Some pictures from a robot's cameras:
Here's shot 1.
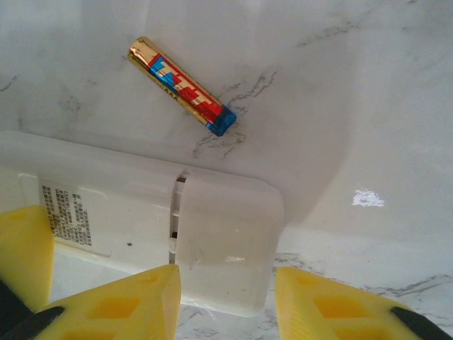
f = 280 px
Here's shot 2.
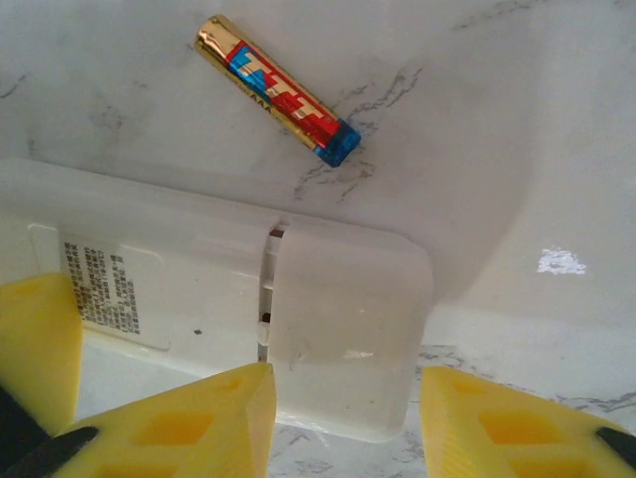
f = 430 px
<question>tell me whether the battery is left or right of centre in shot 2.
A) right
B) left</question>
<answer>B</answer>
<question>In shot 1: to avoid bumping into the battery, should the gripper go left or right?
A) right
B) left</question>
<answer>A</answer>
